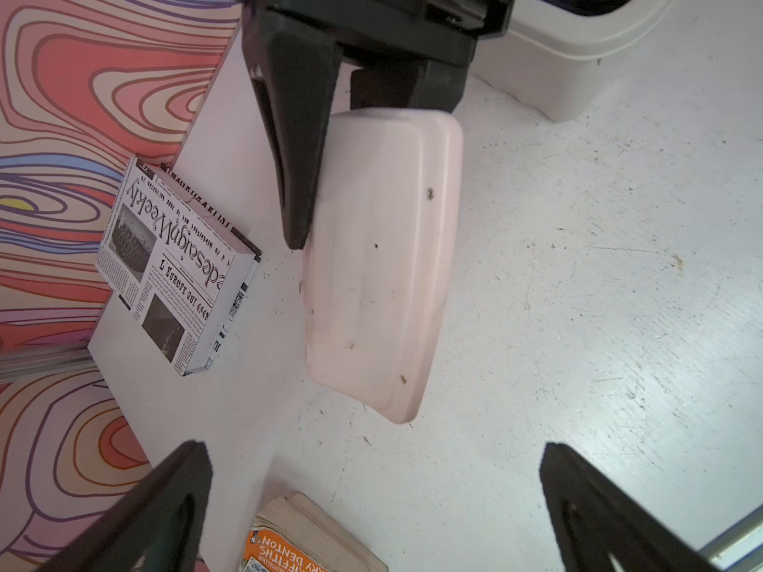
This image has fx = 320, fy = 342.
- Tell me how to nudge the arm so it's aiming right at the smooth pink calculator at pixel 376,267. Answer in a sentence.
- Move 0.2 inches left and 1.5 inches up to align with the smooth pink calculator at pixel 376,267.
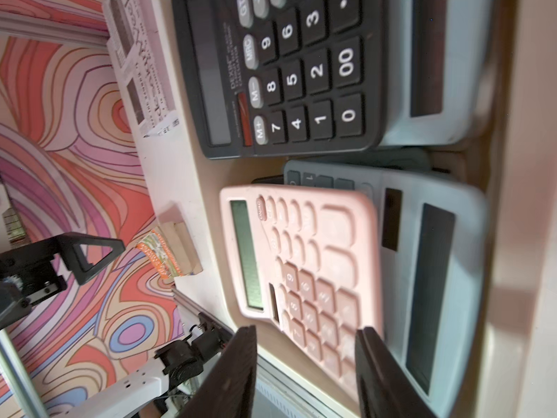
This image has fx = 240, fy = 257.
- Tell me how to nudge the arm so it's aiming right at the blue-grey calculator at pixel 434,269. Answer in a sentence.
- Move 2.5 inches right and 0.2 inches up to align with the blue-grey calculator at pixel 434,269.
